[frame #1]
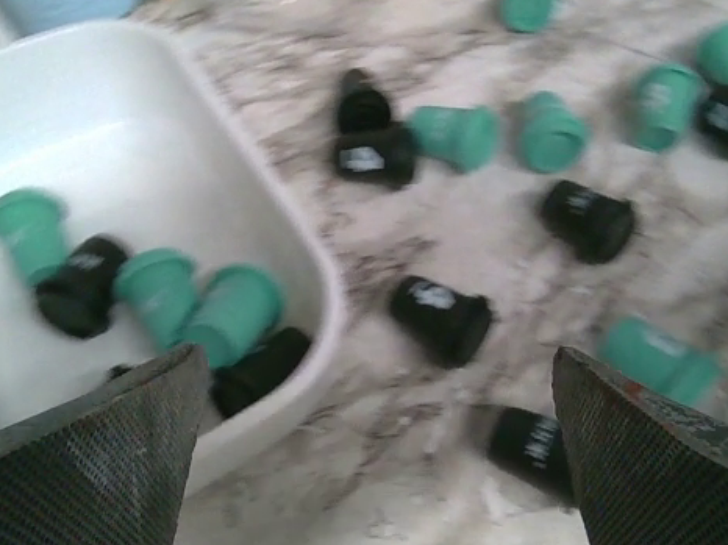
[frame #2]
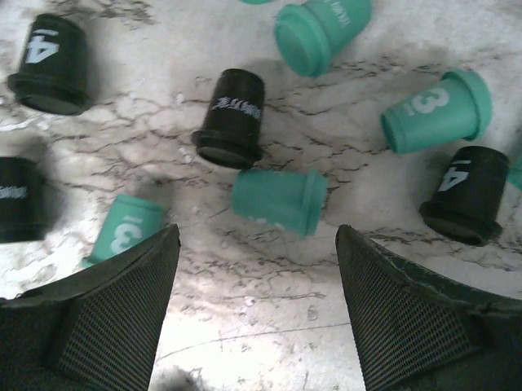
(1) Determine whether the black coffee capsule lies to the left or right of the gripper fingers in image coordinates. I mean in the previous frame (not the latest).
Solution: right
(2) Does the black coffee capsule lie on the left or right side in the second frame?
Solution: left
